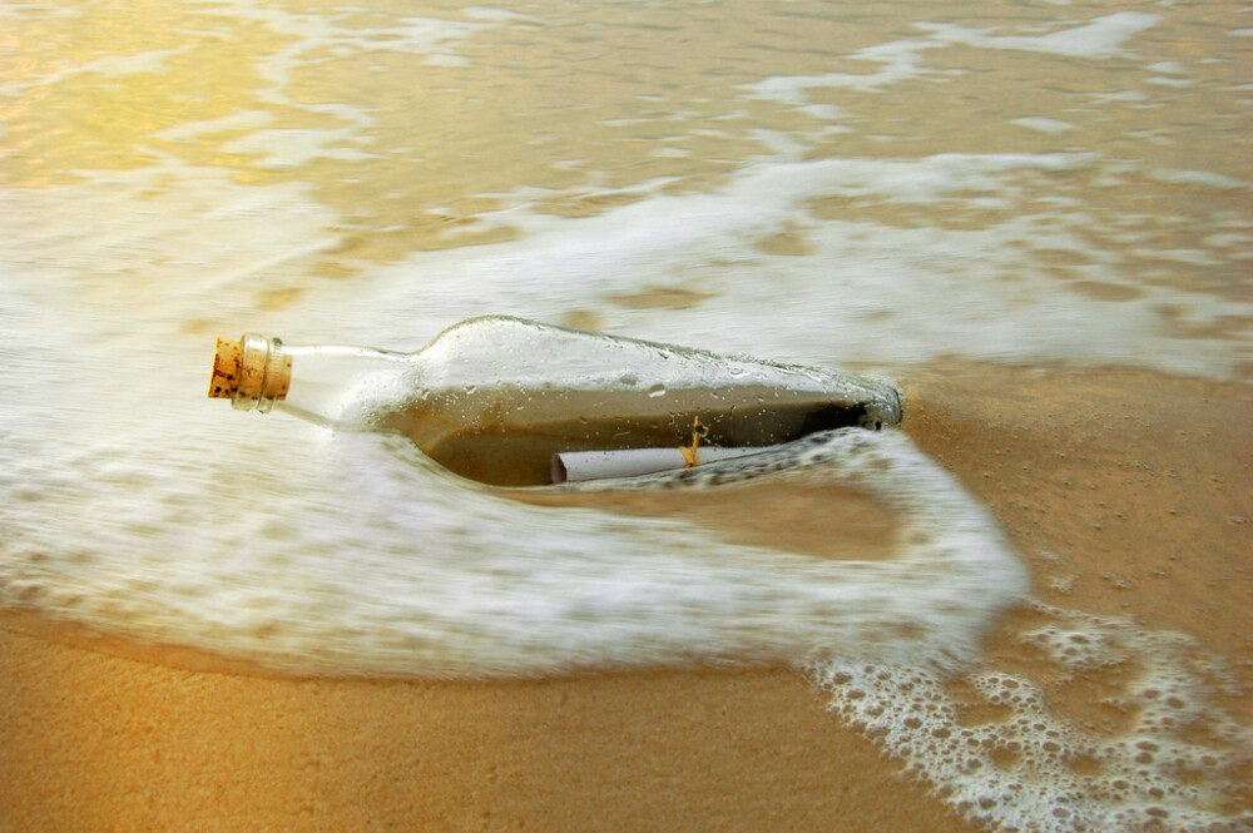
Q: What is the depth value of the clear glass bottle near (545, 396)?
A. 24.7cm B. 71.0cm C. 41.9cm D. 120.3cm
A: B
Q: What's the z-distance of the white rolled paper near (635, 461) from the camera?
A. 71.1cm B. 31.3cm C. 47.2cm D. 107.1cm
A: A
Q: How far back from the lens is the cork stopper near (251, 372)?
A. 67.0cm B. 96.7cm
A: A
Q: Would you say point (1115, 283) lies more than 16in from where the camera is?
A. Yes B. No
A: A
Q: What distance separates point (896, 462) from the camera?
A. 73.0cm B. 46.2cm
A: A
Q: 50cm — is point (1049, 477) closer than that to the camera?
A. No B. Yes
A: A
